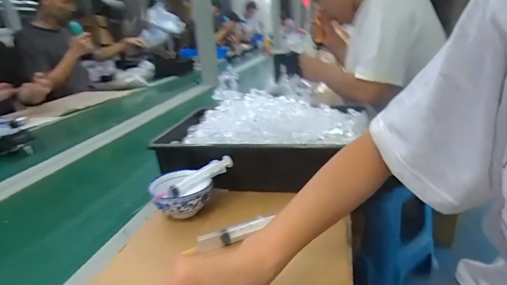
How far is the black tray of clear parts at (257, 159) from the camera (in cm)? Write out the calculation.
Opposite edges: (150, 148), (342, 145)
True size ≈ 37.2 cm
Size in pixels = sqrt((342 - 150)^2 + (148 - 145)^2) = 192 px
Focal length ≈ 330 px
Depth = focal length * true size / size in pixels = 330 * 37.2 / 192 = 63.9 cm
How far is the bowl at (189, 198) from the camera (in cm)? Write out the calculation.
Opposite edges: (147, 189), (212, 189)
True size ≈ 10.2 cm
Size in pixels = 212 - 147 = 65 px
Depth = focal length * true size / size in pixels = 330 * 10.2 / 65 = 51.8 cm
